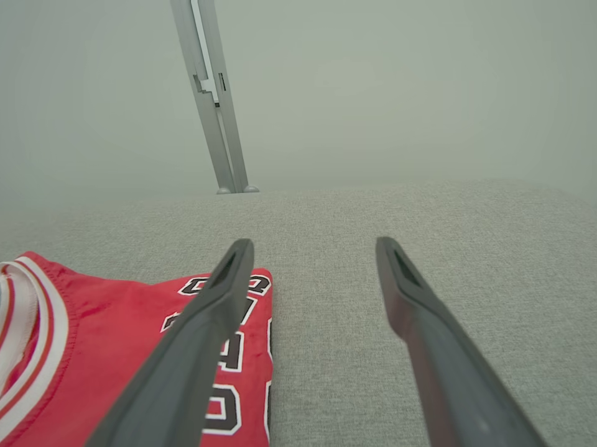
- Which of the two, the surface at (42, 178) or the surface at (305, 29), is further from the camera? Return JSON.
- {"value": "surface at (42, 178)"}
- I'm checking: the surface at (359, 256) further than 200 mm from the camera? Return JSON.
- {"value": true}
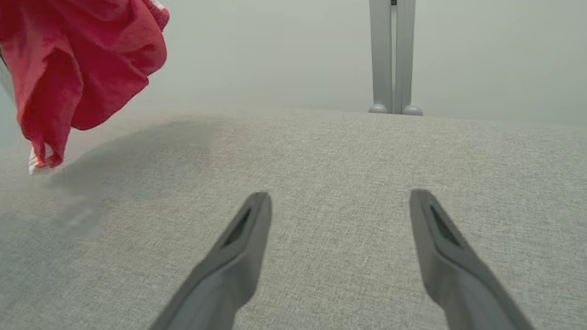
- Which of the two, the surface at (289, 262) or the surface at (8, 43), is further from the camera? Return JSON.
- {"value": "surface at (8, 43)"}
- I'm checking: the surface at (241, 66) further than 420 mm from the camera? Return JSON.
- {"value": true}
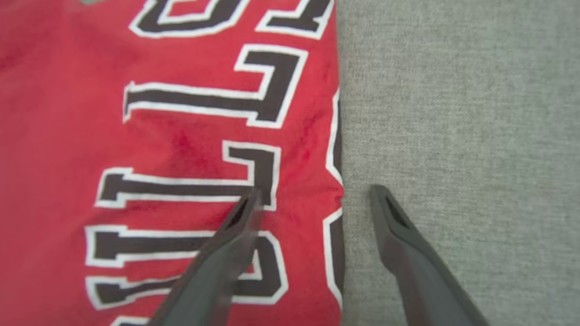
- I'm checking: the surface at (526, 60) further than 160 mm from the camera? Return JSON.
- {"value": false}
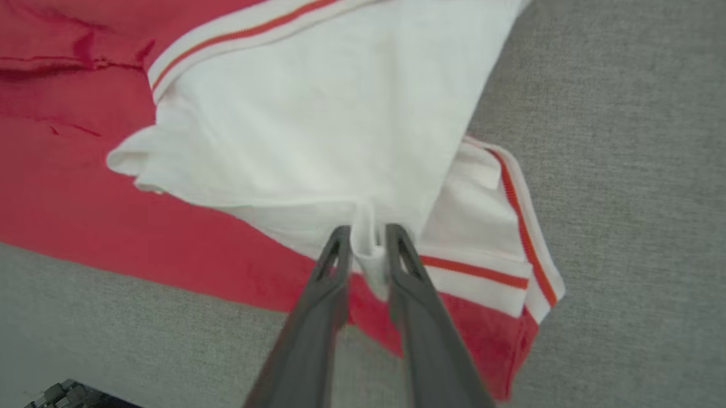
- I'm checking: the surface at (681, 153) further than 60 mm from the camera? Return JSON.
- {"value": true}
